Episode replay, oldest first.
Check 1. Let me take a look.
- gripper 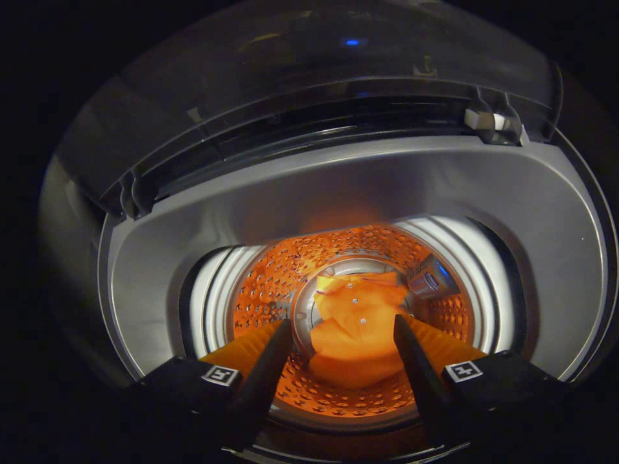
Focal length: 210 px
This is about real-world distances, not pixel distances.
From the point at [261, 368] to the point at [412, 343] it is 8.5 cm.
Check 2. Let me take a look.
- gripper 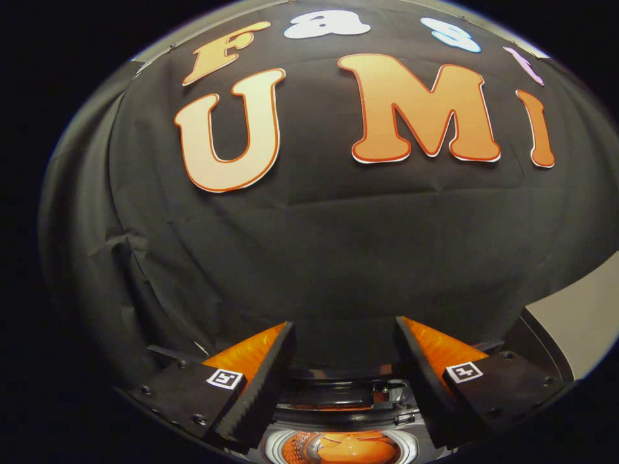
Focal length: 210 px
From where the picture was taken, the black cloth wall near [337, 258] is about 48.5 cm away.
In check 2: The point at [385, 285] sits 48.9 cm from the camera.
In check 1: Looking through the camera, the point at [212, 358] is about 8.5 cm away.
